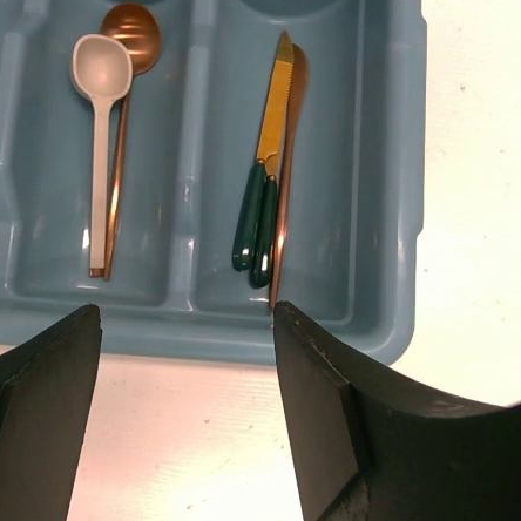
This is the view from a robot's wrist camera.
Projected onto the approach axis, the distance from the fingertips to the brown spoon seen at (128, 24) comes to 27.0 centimetres.
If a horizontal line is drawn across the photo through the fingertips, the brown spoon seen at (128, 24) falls above it.
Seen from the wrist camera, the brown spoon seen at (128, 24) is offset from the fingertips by 4.9 centimetres left.
